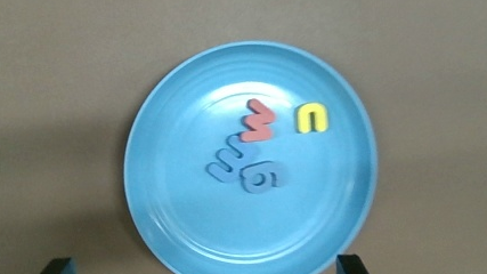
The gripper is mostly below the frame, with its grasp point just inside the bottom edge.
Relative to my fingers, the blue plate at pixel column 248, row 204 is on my right.
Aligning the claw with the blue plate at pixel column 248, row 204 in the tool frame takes 2.2 centimetres right and 4.7 centimetres down.
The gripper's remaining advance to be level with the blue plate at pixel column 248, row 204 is 19.1 centimetres.
